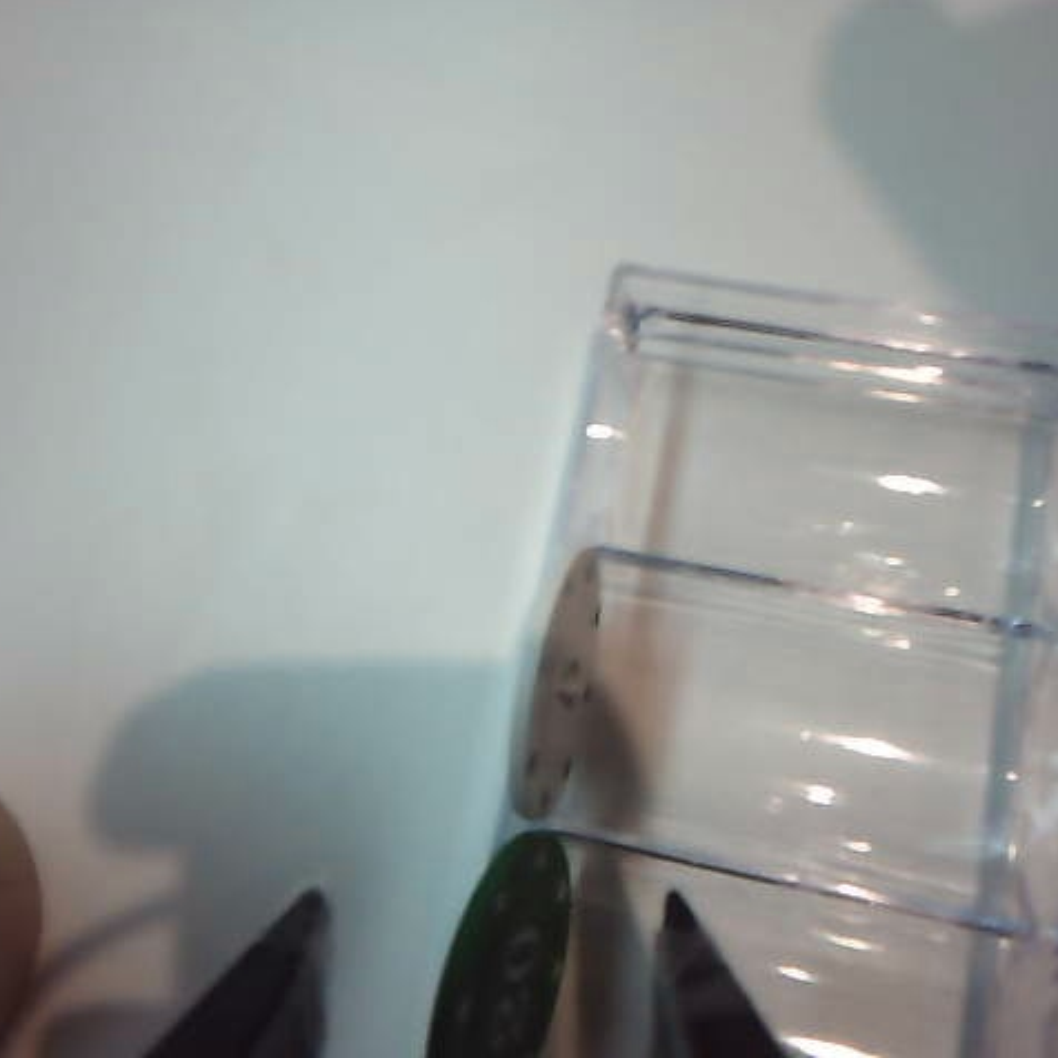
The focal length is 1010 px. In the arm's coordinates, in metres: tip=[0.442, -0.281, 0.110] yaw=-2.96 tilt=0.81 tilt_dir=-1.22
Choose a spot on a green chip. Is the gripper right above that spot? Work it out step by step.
Green chip: at (503, 970)
Where the gripper would land: (582, 897)
Gap right in the image ≈ -0.007 m
Gap up in the image ≈ -0.008 m
Image right, in the arm's axes = (cos(yaw), sin(yaw)) = (cos(-2.96), sin(-2.96)) = (-0.984, -0.181)
Image up, in the arm's axes = (-sin(yaw), cos(yaw)) = (0.181, -0.984)
Move = gap right × image right + gap up × image up = -0.007 × (-0.984, -0.181) + (-0.008) × (0.181, -0.984) = (0.005, 0.009) m
Goal = tip + move = (0.442, -0.281) + (0.005, 0.009) = (0.447, -0.272) m
Length of the move = √(0.005² + 0.009²) = 0.010 m
Lined up (within 0.02 m)? 0.010 < 0.02, so yes
